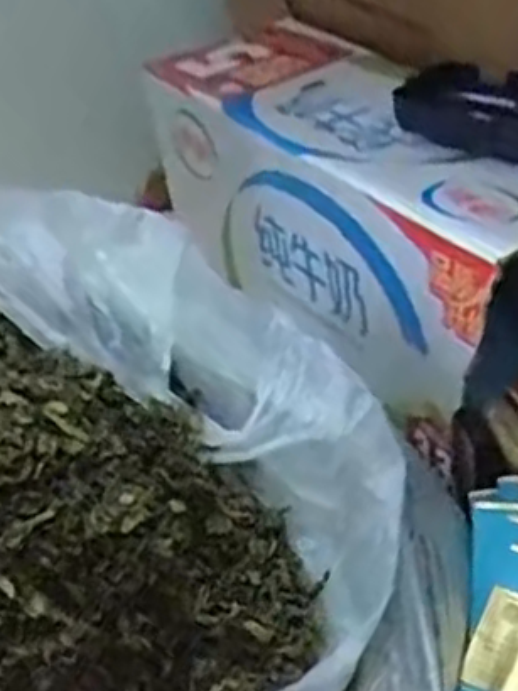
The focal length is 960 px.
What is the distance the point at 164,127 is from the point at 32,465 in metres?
0.397

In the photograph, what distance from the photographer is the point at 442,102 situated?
1.763 ft

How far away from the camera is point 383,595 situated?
366 mm

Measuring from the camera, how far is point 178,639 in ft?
1.242

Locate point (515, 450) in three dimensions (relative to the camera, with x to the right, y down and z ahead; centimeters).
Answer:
(14.6, 5.9, 54.0)

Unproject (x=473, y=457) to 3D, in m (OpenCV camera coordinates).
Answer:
(0.118, 0.061, 0.523)

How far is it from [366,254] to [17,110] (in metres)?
0.404

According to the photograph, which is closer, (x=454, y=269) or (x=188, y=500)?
(x=188, y=500)

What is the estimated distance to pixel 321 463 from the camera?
0.404 meters

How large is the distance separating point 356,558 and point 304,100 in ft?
1.009

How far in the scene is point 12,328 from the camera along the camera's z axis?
0.437 metres

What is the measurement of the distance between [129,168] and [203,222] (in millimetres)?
126

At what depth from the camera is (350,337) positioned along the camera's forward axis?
57.1cm

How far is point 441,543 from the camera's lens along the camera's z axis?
1.421ft

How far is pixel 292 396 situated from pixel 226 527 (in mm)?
63

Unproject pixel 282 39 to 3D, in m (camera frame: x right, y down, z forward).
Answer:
(0.017, -0.198, 0.680)

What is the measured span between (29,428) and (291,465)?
0.388 ft

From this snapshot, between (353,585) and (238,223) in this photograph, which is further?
(238,223)

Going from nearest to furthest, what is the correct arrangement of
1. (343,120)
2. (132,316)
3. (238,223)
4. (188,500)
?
(188,500), (132,316), (343,120), (238,223)

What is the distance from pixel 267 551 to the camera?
0.394 m

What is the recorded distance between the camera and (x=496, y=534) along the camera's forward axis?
1.477ft

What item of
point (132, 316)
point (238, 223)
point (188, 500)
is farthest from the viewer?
point (238, 223)
